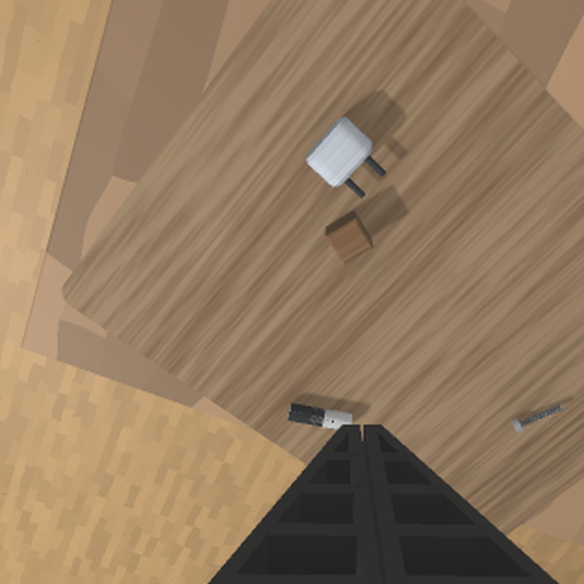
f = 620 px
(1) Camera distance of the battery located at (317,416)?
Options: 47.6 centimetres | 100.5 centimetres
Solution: 47.6 centimetres
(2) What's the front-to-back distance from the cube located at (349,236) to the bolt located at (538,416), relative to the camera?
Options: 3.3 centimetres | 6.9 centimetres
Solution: 6.9 centimetres
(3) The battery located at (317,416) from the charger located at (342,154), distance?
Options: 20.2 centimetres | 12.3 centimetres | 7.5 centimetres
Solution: 20.2 centimetres
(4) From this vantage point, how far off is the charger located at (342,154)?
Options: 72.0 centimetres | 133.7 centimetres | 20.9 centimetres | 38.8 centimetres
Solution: 38.8 centimetres
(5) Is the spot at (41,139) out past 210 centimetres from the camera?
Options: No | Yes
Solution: No
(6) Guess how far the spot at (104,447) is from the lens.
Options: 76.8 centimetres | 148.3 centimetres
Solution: 148.3 centimetres
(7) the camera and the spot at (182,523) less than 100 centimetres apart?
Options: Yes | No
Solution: No
